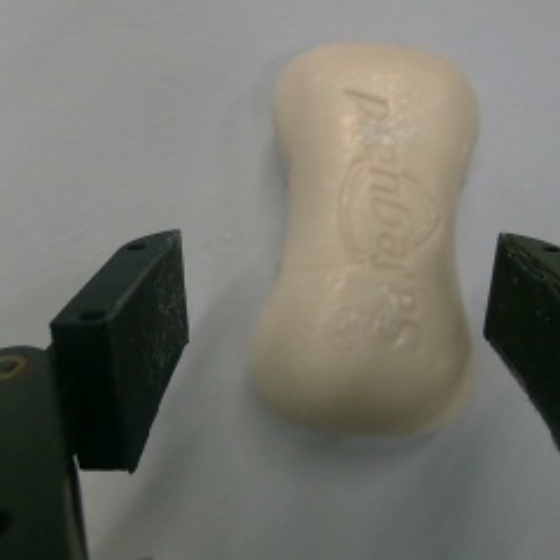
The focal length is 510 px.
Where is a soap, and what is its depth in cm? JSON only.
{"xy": [362, 337], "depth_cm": 10.5}
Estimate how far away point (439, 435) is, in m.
0.13
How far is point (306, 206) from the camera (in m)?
0.11
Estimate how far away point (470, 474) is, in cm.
13.2
